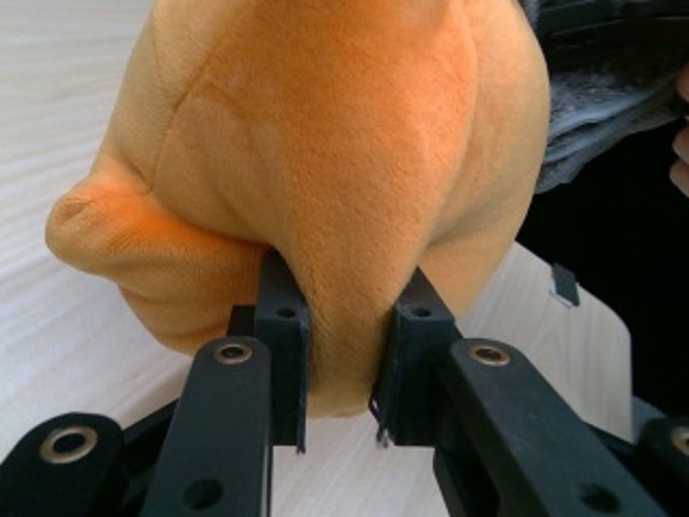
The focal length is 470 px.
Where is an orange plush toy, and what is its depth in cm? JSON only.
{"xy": [321, 171], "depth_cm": 8.0}
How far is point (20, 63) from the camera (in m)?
0.318
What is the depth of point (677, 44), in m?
0.165
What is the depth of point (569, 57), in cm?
18.3
